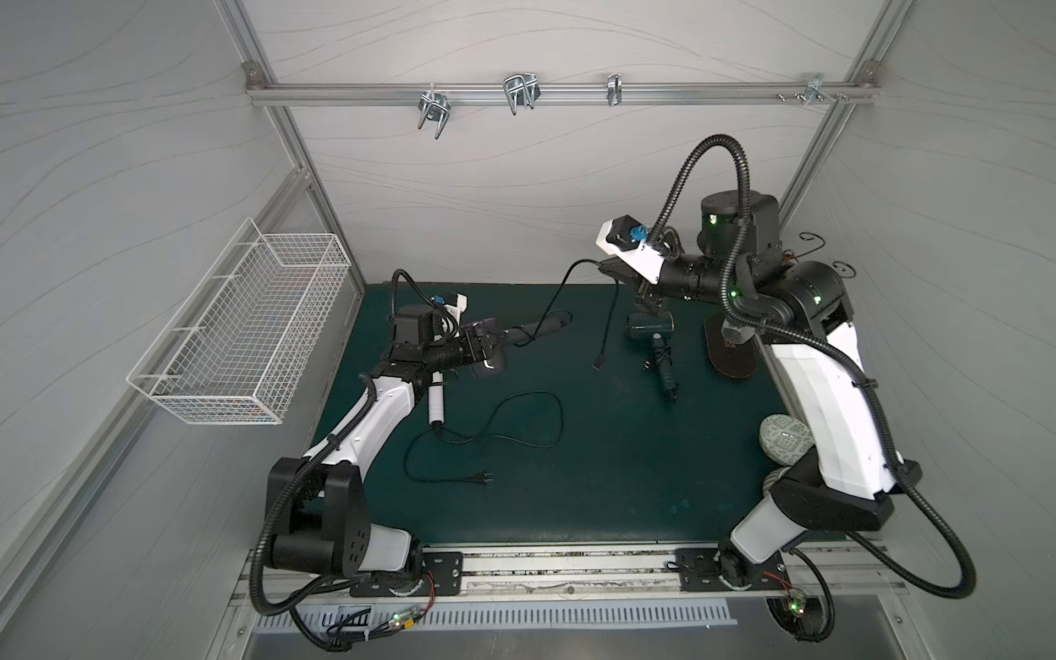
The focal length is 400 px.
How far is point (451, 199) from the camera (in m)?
1.038
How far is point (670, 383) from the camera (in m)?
0.991
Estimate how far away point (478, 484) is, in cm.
85.7
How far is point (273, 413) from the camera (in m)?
0.588
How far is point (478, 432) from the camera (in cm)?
93.3
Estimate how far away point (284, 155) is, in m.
0.910
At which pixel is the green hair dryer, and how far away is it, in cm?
(671, 380), 99.1 cm
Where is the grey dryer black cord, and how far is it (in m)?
(674, 446), 0.917 m
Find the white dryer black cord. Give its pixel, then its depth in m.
(487, 485), 0.856 m
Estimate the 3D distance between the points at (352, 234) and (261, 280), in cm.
38.0
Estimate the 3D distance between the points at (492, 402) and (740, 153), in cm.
77.3
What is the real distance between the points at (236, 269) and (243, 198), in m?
0.160
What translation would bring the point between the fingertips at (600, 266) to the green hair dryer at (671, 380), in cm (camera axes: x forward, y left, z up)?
40.6, -23.7, -22.4
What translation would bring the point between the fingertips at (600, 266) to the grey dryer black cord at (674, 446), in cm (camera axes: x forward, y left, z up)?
33.2, -21.8, -36.4
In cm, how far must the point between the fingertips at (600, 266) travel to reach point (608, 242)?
12.1
